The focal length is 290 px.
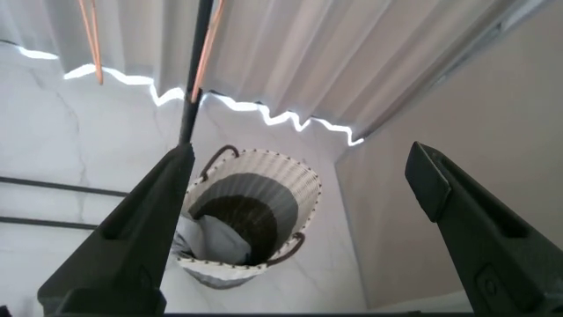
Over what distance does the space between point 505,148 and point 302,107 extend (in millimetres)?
955

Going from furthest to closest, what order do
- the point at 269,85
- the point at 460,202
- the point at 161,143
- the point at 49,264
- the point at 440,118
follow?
the point at 269,85, the point at 161,143, the point at 440,118, the point at 49,264, the point at 460,202

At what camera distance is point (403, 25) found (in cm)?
118.4

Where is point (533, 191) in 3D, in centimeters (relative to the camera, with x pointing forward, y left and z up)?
(80.8, -72.9, -9.4)

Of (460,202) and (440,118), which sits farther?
(440,118)

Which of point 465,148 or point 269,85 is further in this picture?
point 269,85

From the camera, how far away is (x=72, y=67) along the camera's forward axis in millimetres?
1289

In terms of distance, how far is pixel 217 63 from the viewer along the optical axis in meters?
1.347

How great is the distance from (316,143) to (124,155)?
0.993 metres

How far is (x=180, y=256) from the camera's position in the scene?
0.695 metres

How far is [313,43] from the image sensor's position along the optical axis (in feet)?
4.061

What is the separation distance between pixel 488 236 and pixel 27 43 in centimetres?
175.0

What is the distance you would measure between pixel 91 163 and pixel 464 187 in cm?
131.9

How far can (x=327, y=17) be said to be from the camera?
1140 millimetres

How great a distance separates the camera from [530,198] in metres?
0.814

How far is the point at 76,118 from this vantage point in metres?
1.213

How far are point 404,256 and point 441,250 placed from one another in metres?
0.168

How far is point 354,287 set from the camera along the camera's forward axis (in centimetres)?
129.0

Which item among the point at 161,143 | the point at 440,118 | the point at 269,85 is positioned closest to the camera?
the point at 440,118

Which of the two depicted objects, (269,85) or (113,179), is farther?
(269,85)

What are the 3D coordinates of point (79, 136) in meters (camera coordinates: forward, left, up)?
(1.176, 0.844, 0.092)

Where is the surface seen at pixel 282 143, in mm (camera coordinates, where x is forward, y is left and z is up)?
(1573, -12, 82)

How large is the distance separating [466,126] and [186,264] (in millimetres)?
1038
